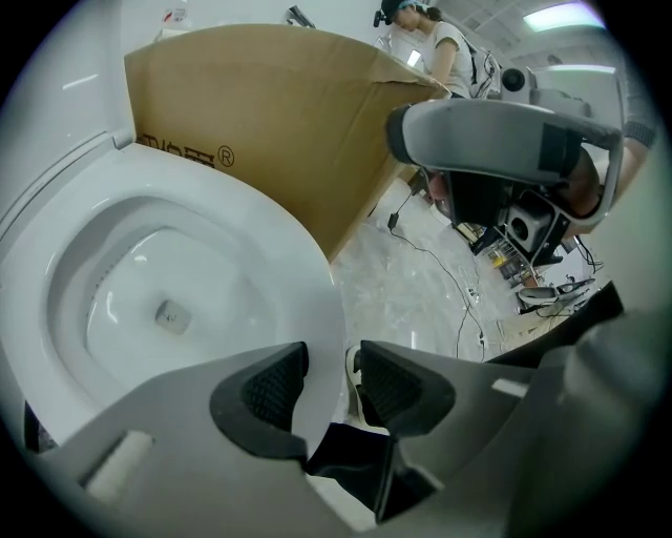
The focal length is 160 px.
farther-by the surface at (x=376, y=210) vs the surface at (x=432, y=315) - 38.1 centimetres.
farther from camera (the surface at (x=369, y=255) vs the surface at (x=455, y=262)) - The surface at (x=455, y=262).
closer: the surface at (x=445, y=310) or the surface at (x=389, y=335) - The surface at (x=389, y=335).
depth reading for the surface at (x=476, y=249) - 228.7 centimetres.
